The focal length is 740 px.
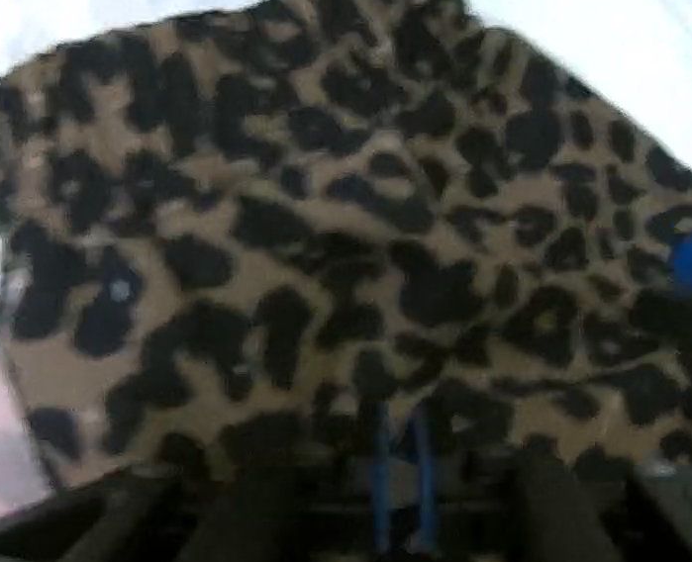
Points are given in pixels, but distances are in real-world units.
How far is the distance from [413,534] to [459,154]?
132mm

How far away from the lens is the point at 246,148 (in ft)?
0.61

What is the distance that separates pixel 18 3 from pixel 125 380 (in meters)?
0.11

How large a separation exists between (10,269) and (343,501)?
10.4 centimetres

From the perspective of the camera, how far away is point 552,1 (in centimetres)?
24.9

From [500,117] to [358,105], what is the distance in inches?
1.79

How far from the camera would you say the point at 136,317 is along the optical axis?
6.27 inches

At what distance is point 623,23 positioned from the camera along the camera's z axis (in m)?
0.26

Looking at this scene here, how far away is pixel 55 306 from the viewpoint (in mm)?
158

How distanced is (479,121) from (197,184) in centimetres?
8.9

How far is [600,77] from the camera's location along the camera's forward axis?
0.804 ft

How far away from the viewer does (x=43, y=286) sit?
0.16 m

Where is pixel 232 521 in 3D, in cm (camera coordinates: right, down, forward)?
(-1.3, 2.7, 8.0)

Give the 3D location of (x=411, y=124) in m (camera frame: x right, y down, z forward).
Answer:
(0.018, -0.045, 0.206)

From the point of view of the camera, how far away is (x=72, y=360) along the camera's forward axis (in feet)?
0.51

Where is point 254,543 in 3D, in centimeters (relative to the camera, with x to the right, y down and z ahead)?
(-1.0, 2.8, 7.6)

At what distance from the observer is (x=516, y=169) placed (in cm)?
21.3
